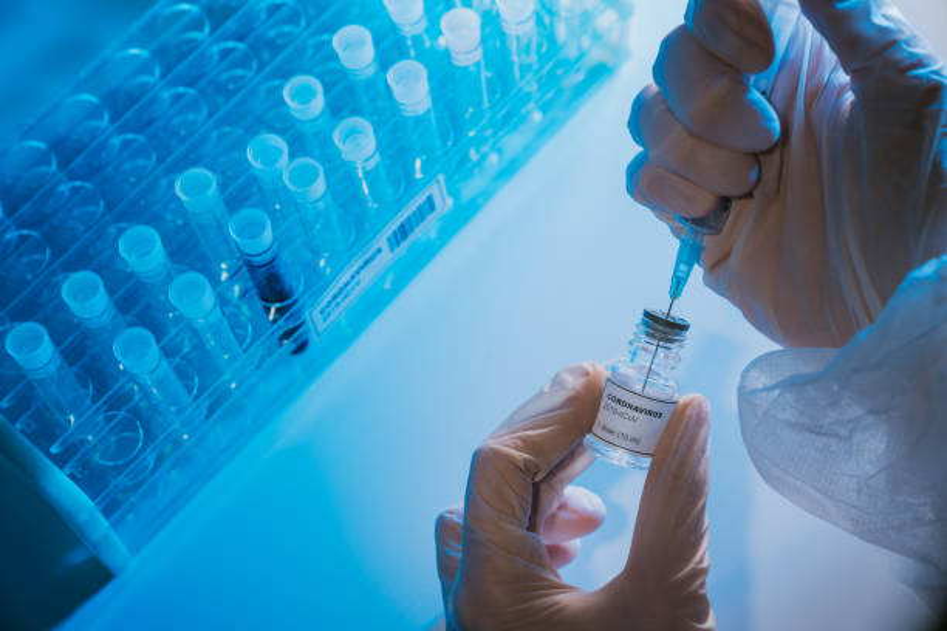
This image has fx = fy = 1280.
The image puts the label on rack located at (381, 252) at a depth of 20 inches.
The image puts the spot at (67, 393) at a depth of 18 inches.
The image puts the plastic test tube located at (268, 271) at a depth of 19 inches.
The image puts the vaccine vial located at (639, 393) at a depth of 16 inches.
